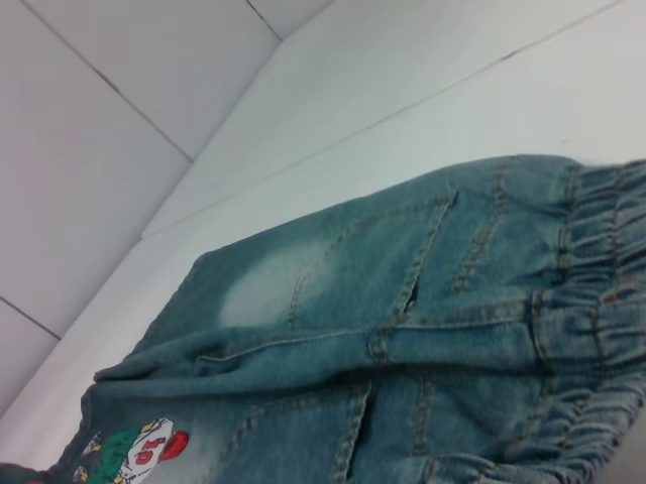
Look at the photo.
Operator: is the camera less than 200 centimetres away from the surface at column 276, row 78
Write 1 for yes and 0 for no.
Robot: 1
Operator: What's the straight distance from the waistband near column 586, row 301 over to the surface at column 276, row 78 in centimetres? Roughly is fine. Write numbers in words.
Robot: Ninety-four centimetres.
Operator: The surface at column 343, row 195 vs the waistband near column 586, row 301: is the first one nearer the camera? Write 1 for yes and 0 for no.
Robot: 0
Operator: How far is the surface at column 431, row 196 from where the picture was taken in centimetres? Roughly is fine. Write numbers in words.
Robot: Forty-three centimetres.
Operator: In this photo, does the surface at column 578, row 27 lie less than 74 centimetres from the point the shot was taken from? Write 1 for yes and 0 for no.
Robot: 1
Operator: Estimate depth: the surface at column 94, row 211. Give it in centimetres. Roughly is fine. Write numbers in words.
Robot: Ninety-nine centimetres.
